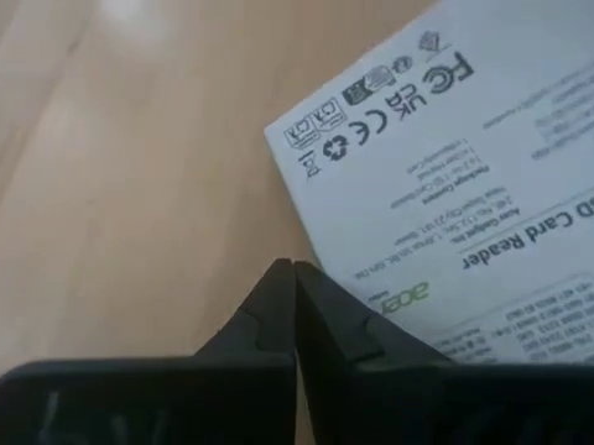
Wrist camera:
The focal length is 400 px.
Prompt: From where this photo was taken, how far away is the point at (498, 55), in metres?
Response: Its depth is about 0.094 m.

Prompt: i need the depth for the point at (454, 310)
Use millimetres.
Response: It's roughly 85 mm from the lens.

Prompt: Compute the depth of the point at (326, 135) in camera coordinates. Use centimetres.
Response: Maybe 10.6 cm.

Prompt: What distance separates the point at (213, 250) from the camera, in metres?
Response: Somewhere near 0.119 m.

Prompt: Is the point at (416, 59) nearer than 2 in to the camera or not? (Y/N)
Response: N

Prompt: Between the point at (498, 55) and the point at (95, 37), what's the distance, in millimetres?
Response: Approximately 156 mm.

